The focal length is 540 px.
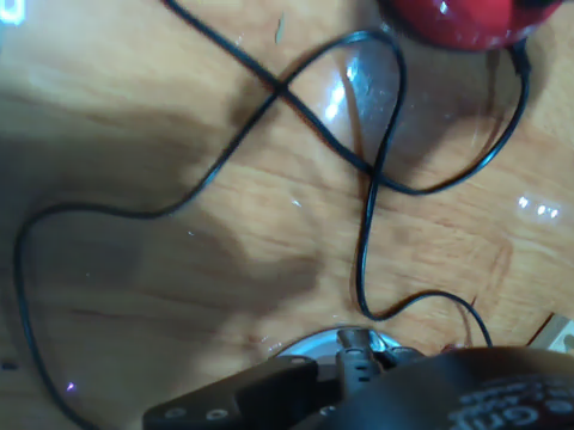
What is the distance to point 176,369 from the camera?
29.0cm

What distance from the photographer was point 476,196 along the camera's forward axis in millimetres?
352

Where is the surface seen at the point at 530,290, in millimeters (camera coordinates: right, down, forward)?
(178, 56, 405)

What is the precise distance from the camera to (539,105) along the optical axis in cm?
35.4

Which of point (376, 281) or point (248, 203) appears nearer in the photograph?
point (248, 203)

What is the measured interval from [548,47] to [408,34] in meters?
0.107

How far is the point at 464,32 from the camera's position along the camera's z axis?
11.16 inches

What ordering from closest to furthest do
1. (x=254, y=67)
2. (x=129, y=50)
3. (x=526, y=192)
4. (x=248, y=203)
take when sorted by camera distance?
(x=129, y=50), (x=254, y=67), (x=248, y=203), (x=526, y=192)

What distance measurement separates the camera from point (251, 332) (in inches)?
12.02

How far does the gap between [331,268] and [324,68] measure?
11.3cm

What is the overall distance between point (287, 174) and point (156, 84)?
0.271ft

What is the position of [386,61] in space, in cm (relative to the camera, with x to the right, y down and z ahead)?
(5.3, -8.2, 29.3)

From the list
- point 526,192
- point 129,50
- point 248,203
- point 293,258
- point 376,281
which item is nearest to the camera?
point 129,50

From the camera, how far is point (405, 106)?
307mm

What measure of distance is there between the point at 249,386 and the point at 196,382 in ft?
0.628

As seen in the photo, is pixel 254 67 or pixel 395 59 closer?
pixel 254 67

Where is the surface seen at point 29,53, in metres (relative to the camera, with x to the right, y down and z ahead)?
(-0.105, -0.066, 0.217)

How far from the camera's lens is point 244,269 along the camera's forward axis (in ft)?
0.955

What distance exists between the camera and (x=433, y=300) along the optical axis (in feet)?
1.190

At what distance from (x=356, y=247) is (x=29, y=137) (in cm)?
18.5

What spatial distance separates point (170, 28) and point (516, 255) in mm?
281

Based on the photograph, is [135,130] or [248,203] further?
[248,203]

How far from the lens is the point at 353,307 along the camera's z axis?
33.3cm
